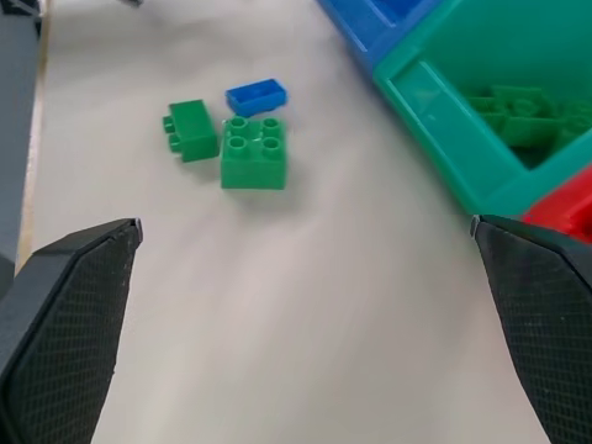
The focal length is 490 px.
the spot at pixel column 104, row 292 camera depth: 8.2 cm
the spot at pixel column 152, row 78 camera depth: 31.1 cm
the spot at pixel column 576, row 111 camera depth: 26.7 cm
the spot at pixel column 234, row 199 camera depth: 24.6 cm
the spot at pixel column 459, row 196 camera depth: 22.6 cm
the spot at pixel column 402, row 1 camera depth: 35.0 cm
